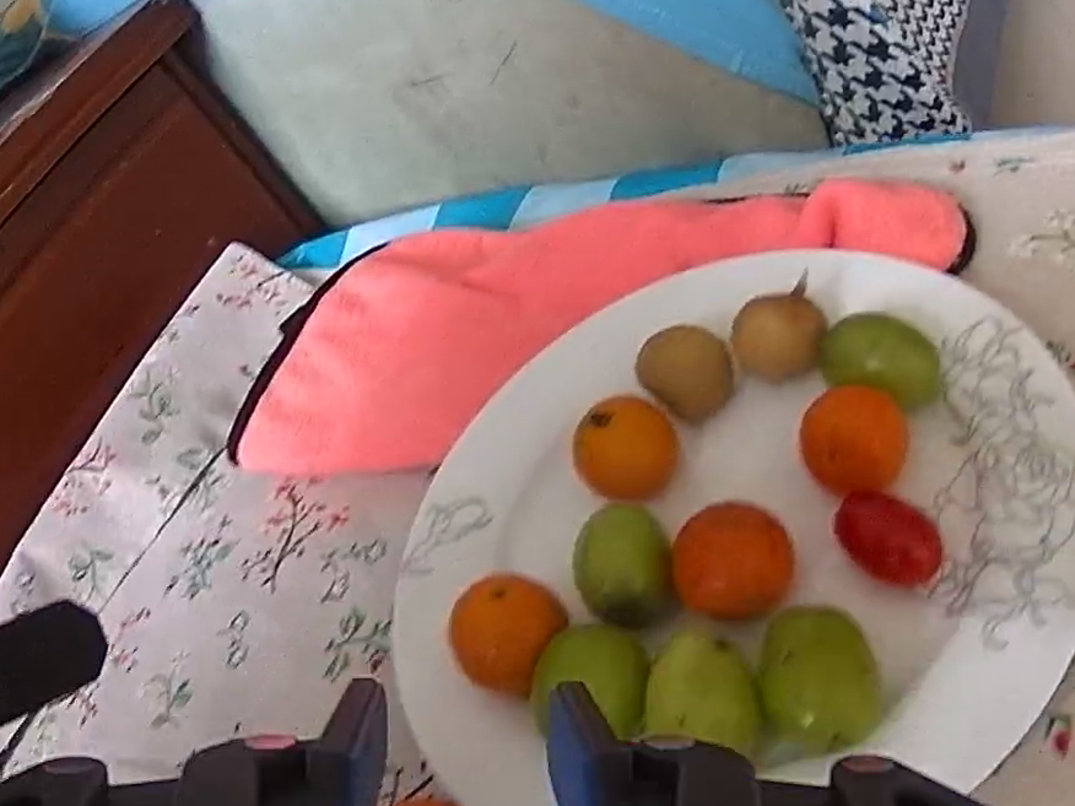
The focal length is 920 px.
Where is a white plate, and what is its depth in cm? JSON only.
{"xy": [977, 650], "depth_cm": 18.1}
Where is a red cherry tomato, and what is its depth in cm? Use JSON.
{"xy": [889, 540], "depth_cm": 20.0}
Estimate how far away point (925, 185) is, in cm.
27.0
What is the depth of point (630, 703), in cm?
20.9
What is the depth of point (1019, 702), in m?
0.166
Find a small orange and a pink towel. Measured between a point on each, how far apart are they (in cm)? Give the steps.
Small orange: at (501, 617), depth ≈ 23.6 cm
Pink towel: at (405, 346), depth ≈ 35.1 cm
Offset in the image plane ≈ 9.4 cm
Depth offset = 35.1 - 23.6 = 11.5 cm
Straight-line distance = √(offset in the image plane² + depth offset²) = √(9.4² + 11.5²) = 14.9 cm
